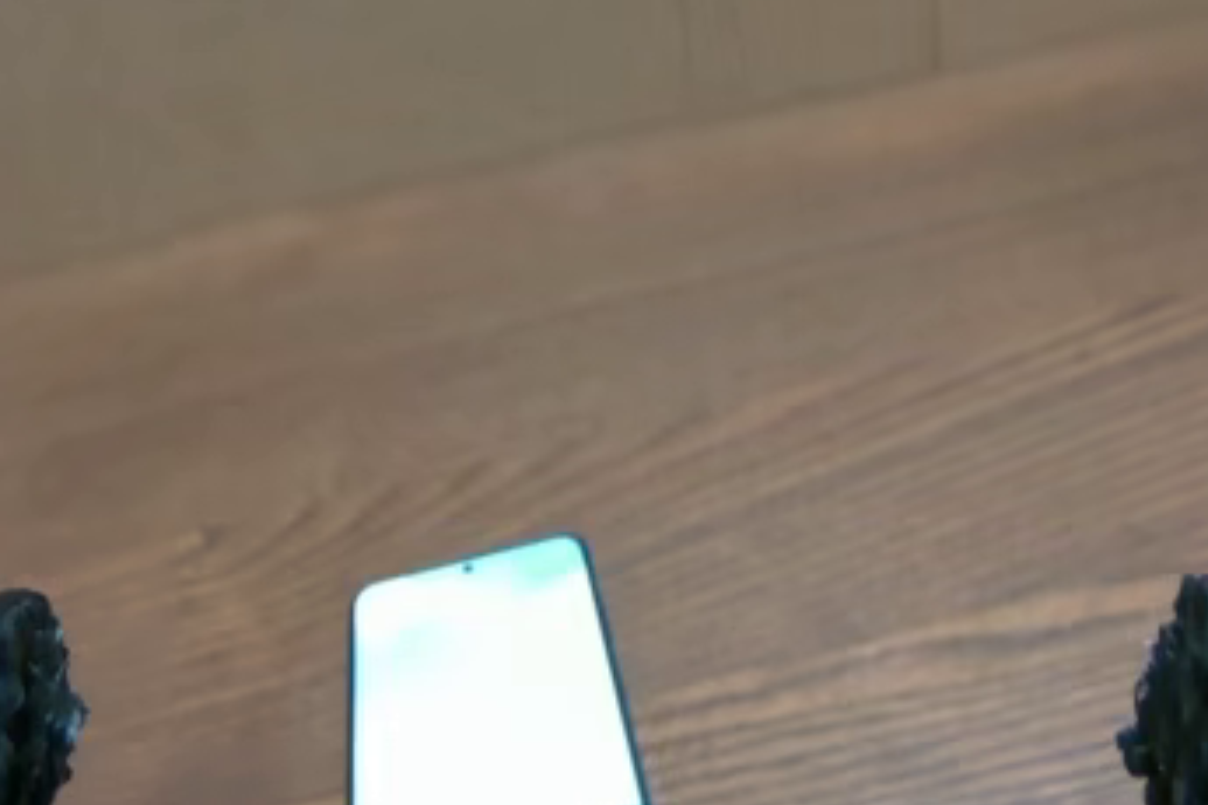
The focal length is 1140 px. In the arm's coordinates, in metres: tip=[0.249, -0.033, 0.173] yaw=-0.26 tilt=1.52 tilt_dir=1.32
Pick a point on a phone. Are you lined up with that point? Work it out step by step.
Phone: at (495, 757)
Where the gripper would land if it went straight down: below the image
Gap right in the image ≈ -0.056 m
Gap up in the image ≈ 0.127 m
Image right, in the arm's axes = (cos(yaw), sin(yaw)) = (cos(-0.26), sin(-0.26)) = (0.966, -0.257)
Image up, in the arm's axes = (-sin(yaw), cos(yaw)) = (0.257, 0.966)
Move = gap right × image right + gap up × image up = -0.056 × (0.966, -0.257) + 0.127 × (0.257, 0.966) = (-0.021, 0.137) m
Goal = tip + move = (0.249, -0.033) + (-0.021, 0.137) = (0.228, 0.104) m
Distance to move = √((-0.021)² + 0.137²) = 0.139 m
Lined up (within 0.02 m)? 0.139 ≥ 0.02, so no
